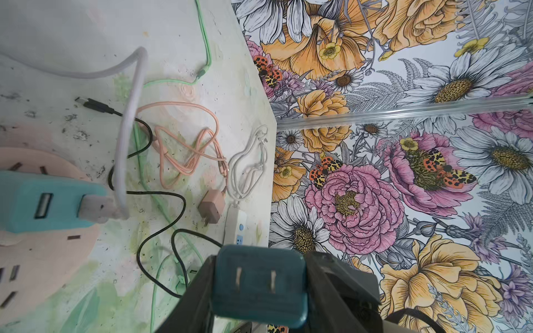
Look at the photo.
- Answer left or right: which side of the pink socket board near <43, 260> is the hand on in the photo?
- Right.
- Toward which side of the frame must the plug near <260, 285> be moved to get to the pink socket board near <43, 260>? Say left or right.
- Left.
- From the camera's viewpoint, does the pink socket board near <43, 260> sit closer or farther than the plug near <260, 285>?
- Farther.
